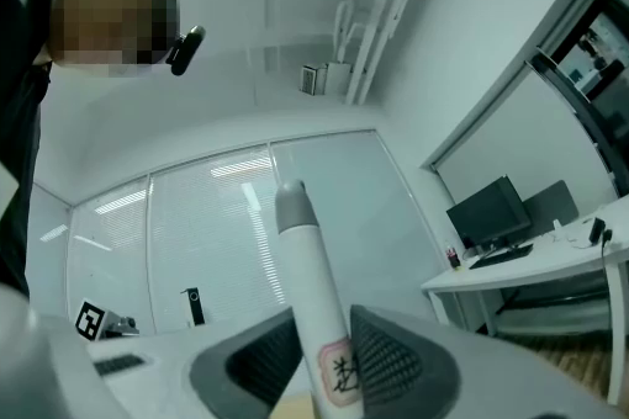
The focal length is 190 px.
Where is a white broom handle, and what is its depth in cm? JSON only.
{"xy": [311, 298], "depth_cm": 8.5}
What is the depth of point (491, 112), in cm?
106.3
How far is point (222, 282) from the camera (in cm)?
112.2
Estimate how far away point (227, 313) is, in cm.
105.6
